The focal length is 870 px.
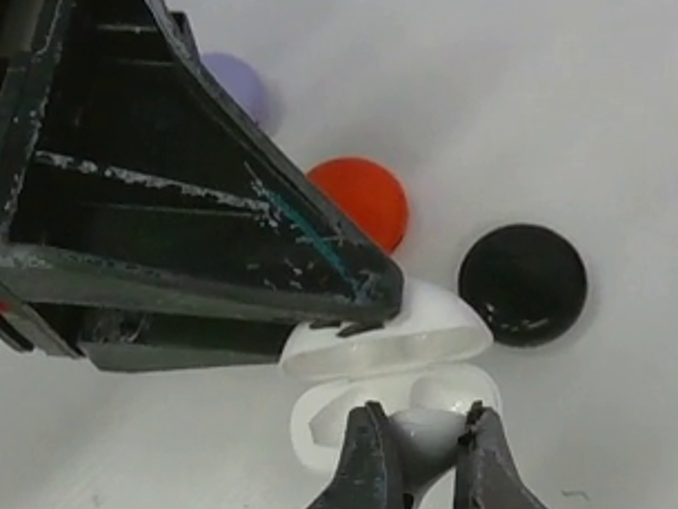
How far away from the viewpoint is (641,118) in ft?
1.186

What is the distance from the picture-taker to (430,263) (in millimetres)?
348

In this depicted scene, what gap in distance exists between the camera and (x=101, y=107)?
19.7cm

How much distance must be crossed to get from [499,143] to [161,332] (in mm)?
204

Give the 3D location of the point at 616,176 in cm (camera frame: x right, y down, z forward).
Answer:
(11.5, -3.2, 35.1)

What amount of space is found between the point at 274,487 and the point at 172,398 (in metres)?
0.055

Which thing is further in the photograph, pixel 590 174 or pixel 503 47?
pixel 503 47

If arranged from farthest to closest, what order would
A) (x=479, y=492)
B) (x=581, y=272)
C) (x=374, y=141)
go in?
(x=374, y=141) → (x=581, y=272) → (x=479, y=492)

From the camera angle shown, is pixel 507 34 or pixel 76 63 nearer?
pixel 76 63

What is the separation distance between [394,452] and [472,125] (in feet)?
0.895

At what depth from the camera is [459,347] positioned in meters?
0.184

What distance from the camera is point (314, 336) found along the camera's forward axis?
0.604 ft

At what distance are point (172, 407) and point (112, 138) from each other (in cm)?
16.9

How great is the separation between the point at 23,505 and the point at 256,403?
0.309 ft

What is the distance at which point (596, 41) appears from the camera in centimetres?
38.4

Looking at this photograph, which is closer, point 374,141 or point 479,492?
point 479,492

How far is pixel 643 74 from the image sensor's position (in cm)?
37.1

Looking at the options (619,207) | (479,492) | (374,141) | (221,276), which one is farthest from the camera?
(374,141)

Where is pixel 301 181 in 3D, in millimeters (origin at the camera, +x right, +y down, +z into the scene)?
(-8, -15, 192)

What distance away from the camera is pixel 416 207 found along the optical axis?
1.185ft

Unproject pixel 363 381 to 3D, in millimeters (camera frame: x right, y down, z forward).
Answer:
(6, 28, 188)

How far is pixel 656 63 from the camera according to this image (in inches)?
14.68

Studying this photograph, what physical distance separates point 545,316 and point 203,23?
22.4cm
